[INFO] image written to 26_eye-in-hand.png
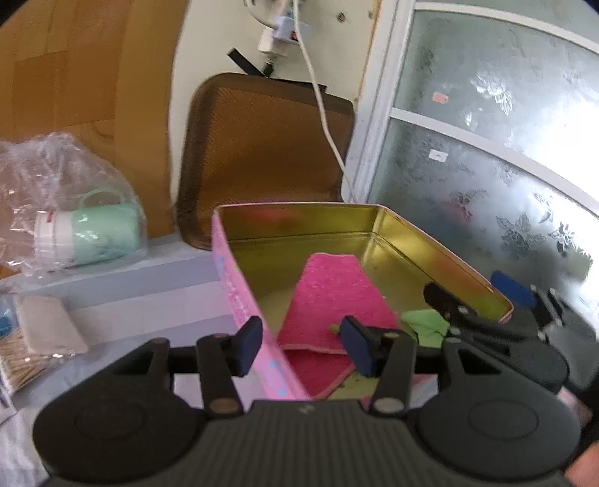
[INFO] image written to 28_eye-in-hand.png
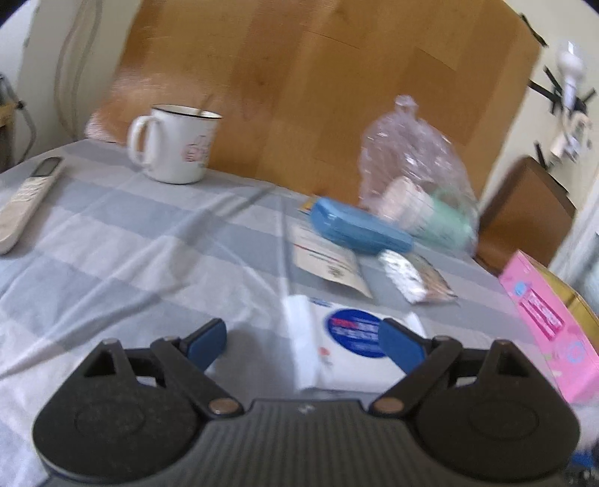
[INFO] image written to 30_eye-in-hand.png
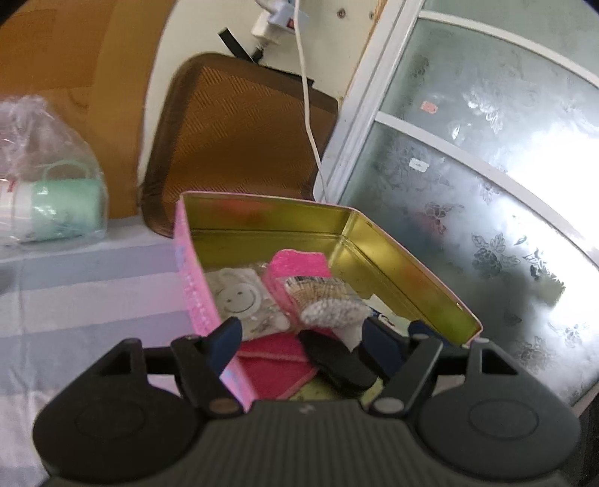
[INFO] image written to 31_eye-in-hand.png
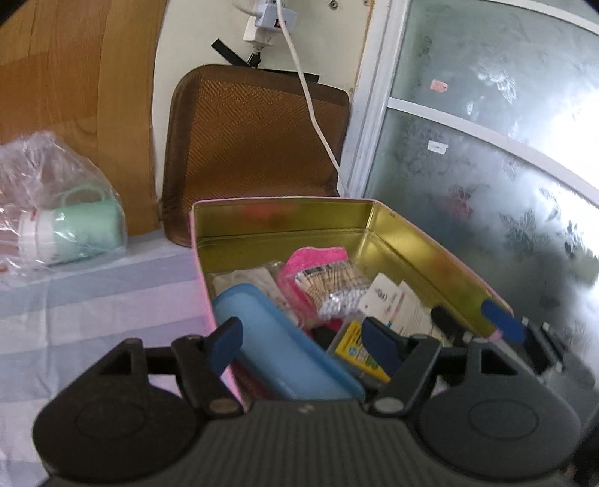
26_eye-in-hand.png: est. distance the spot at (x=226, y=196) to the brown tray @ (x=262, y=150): 10.4 centimeters
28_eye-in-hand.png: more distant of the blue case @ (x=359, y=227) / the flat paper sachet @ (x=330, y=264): The blue case
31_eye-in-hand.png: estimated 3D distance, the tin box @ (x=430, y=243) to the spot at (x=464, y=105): 25.6 centimeters
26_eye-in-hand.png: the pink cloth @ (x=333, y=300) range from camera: 31.4 centimeters
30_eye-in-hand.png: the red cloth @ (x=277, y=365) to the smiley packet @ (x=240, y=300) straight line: 7.3 centimeters
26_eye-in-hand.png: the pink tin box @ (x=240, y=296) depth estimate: 24.0 centimeters
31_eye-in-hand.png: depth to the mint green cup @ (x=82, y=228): 27.3 centimeters
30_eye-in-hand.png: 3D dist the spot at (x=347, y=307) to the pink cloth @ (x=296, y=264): 11.6 centimeters
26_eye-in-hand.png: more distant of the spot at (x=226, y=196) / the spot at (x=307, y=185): The spot at (x=307, y=185)
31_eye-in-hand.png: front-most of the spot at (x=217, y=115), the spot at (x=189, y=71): The spot at (x=189, y=71)
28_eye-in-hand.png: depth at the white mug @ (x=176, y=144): 26.8 centimeters
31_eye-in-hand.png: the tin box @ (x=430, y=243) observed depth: 36.4 centimeters
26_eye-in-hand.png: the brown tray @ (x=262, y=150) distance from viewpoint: 46.8 centimeters
